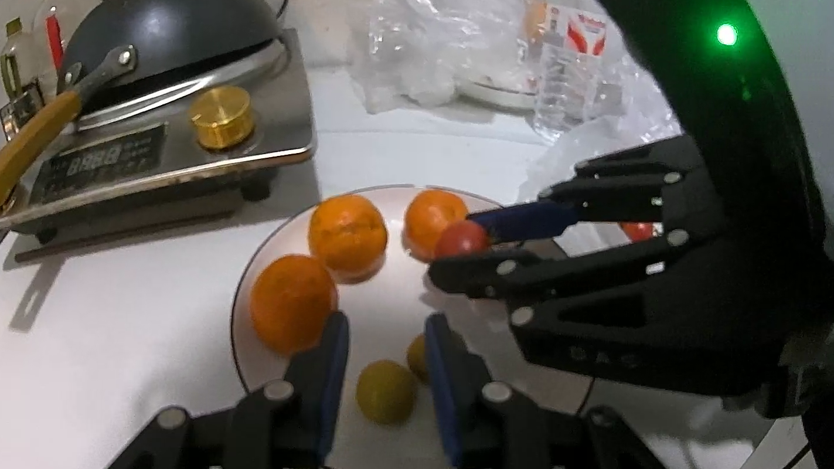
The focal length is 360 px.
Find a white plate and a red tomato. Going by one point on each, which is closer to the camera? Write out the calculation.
White plate: at (387, 310), depth ≈ 18.7 cm
Red tomato: at (466, 235), depth ≈ 16.5 cm
Comparison: 16.5 < 18.7
Answer: red tomato
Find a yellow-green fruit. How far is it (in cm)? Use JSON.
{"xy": [384, 384], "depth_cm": 13.3}
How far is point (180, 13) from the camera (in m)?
0.259
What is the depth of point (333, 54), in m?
0.573
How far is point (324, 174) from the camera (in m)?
0.302
